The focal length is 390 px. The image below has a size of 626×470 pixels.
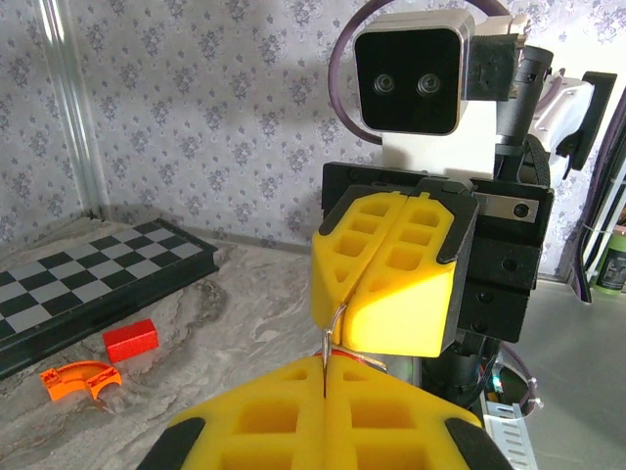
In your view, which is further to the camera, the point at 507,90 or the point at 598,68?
the point at 598,68

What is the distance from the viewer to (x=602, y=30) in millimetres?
562

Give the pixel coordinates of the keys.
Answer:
[373,361]

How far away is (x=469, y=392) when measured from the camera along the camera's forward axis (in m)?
0.439

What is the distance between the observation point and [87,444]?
0.388 meters

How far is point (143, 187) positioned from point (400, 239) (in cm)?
84.6

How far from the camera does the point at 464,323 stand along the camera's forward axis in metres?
0.174

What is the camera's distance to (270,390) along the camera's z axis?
0.073 meters

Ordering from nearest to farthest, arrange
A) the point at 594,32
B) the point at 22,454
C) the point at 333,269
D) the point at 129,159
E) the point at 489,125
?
the point at 333,269
the point at 489,125
the point at 22,454
the point at 594,32
the point at 129,159

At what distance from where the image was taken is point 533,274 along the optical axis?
158 millimetres

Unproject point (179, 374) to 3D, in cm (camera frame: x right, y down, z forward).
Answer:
(-17.1, 17.2, 47.3)

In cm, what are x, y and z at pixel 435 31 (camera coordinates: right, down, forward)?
(4.2, -7.3, 13.6)

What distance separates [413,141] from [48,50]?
2.760 ft

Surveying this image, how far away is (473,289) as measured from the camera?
16.8cm

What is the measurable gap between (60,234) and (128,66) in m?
0.364

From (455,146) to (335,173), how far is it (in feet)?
0.185

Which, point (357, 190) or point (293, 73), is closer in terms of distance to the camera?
point (357, 190)

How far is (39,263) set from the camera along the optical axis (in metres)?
0.594
